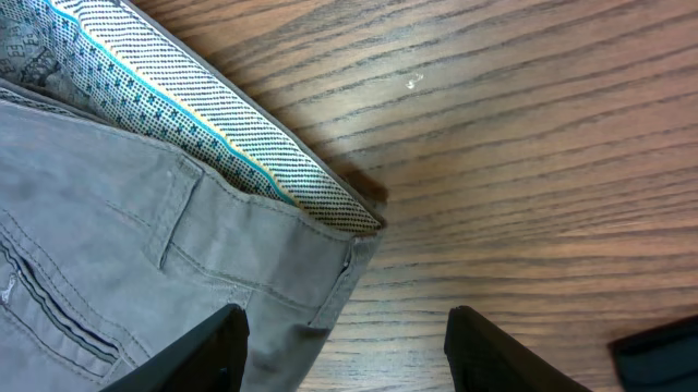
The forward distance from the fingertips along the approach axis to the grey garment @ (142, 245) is 8.8 cm.
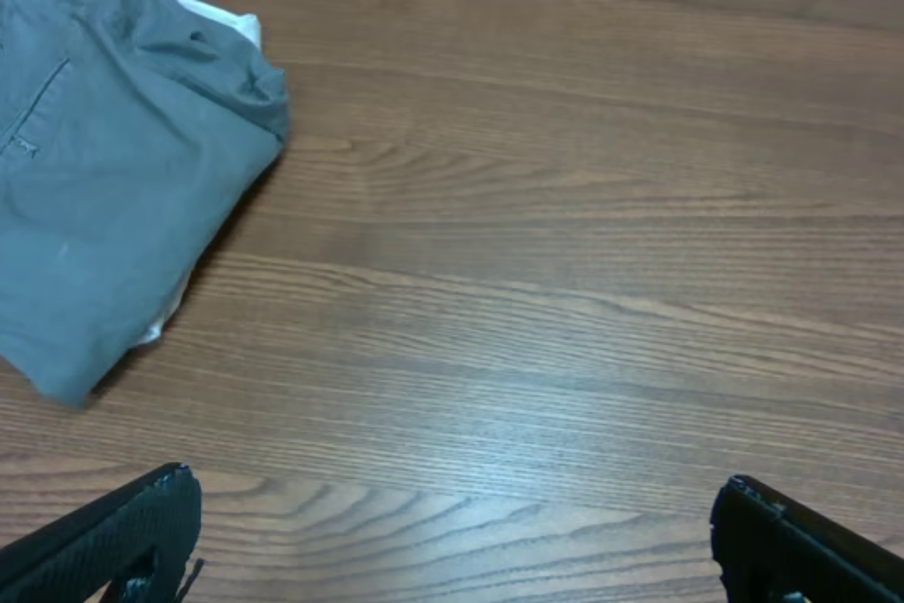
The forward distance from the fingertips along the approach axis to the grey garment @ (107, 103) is 31.7 cm.
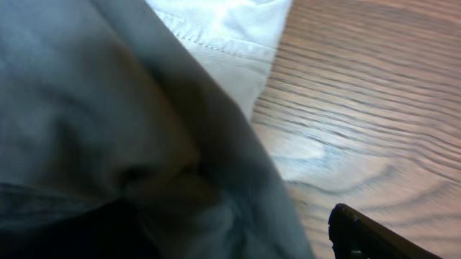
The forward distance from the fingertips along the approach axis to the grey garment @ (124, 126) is 5.8 cm.
